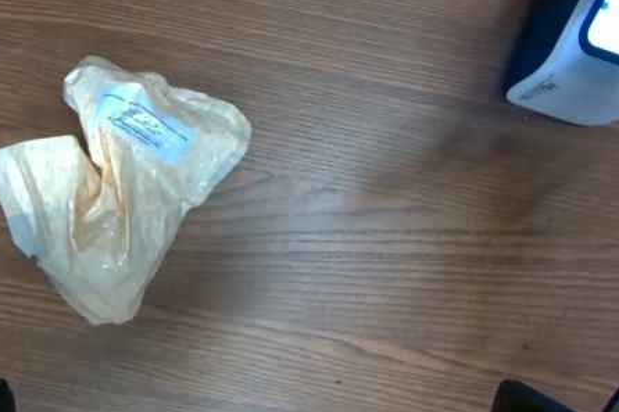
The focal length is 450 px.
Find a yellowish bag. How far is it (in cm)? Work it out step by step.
Pixel: (97, 207)
Edges: (40, 265), (165, 82)
Apparent span = √((165 − 40)² + (265 − 82)²) = 222 px
True span ≈ 15.9 cm
Depth = focal length × true span / apparent span = 450 × 15.9 / 222 = 32.2 cm
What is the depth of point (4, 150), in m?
0.29
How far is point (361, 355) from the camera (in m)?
0.39
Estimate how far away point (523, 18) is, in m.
0.37
